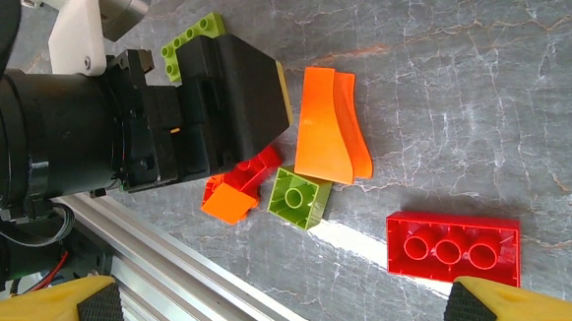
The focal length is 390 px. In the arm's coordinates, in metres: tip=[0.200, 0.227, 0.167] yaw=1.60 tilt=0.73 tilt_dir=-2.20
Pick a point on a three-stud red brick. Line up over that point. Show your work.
Three-stud red brick: pixel (454, 246)
Spot straight below the gripper: (438, 203)
Gap right in the picture ≈ 0.011 m
Gap up in the picture ≈ -0.019 m
Picture right, in the arm's axes = (cos(yaw), sin(yaw)) = (cos(1.60), sin(1.60)) = (-0.029, 1.000)
Picture up, in the arm's axes = (-sin(yaw), cos(yaw)) = (-1.000, -0.029)
Move = gap right × picture right + gap up × picture up = 0.011 × (-0.029, 1.000) + (-0.019) × (-1.000, -0.029) = (0.019, 0.012) m
New position = tip + move = (0.200, 0.227) + (0.019, 0.012) = (0.219, 0.239) m
Distance to move = √(0.019² + 0.012²) = 0.022 m
Lined up to begin with (within 0.02 m)? 0.022 ≥ 0.02, so no
